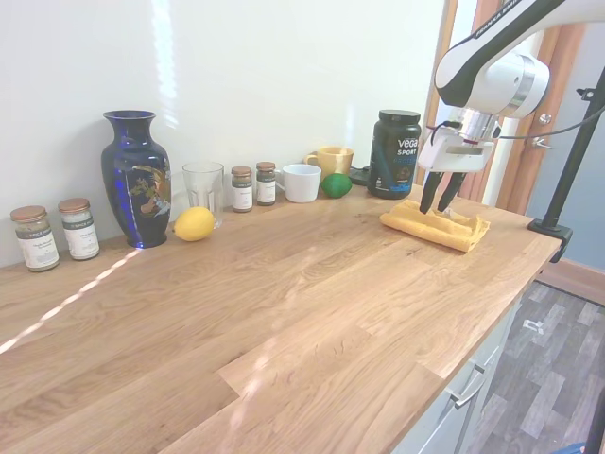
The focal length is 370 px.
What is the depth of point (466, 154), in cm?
74.8
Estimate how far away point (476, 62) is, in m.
0.542
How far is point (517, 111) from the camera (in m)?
0.605
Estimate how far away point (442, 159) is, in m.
0.709
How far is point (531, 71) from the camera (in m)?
0.573
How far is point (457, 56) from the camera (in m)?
0.573
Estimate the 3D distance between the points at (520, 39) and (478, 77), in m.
0.078
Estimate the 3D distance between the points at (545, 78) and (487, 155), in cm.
23.0
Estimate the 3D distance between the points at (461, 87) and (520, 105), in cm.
10.6
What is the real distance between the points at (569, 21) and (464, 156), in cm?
31.8
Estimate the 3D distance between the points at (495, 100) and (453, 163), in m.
0.162
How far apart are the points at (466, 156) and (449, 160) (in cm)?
5.5
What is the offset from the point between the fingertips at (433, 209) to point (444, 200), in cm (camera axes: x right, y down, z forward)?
2.7, -2.1, 0.6
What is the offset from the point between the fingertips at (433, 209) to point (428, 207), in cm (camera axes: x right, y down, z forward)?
-2.1, -0.3, -3.0
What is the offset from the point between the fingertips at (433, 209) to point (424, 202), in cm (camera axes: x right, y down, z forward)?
-2.7, -1.3, -2.5
